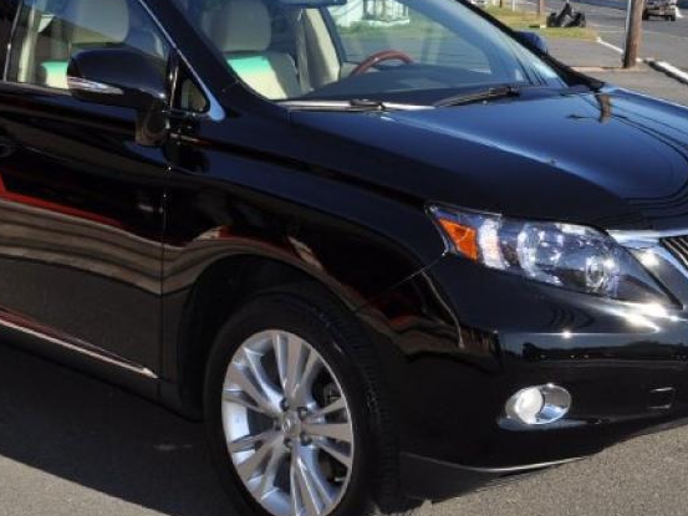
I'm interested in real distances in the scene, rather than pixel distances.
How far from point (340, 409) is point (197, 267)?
0.66 metres

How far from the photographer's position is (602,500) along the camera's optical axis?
445 cm

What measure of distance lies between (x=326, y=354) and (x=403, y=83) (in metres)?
1.24

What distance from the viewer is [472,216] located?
362 cm

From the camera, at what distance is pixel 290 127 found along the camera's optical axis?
4.04 m

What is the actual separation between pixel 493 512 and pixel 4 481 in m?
1.60

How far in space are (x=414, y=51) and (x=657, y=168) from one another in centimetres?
126

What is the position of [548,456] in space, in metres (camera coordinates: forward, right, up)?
(3.66, 0.53, -0.52)

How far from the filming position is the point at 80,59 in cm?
423

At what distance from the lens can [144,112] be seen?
432cm

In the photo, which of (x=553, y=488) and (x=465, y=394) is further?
(x=553, y=488)

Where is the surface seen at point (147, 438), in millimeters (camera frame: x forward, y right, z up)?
(5028, -708, -649)

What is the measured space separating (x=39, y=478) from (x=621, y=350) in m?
2.06

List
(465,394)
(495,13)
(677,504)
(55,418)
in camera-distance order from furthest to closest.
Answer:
(495,13) > (55,418) > (677,504) > (465,394)

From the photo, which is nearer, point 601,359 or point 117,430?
point 601,359

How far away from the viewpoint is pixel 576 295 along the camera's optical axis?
358 cm

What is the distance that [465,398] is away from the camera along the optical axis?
11.7 ft

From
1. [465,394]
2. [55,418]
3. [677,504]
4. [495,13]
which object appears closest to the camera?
[465,394]

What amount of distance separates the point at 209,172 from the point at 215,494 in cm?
108

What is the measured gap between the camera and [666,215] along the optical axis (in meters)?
3.74

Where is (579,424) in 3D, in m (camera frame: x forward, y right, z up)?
(3.64, 0.61, -0.43)

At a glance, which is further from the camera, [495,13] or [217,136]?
[495,13]

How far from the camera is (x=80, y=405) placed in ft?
17.6
